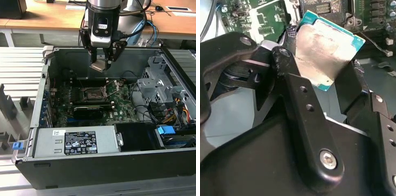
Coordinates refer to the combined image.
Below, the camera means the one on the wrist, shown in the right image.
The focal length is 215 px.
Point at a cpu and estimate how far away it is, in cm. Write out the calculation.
Location: (325, 47)
Edges: (296, 39), (344, 65)
Span in pixels = √((344 - 296)² + (65 - 39)²) = 55 px
True span ≈ 3.7 cm
Distance = focal length × true span / span in pixels = 215 × 3.7 / 55 = 14.5 cm
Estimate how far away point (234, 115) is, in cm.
28.4
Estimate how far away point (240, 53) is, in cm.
9.5
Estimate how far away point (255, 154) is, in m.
0.062
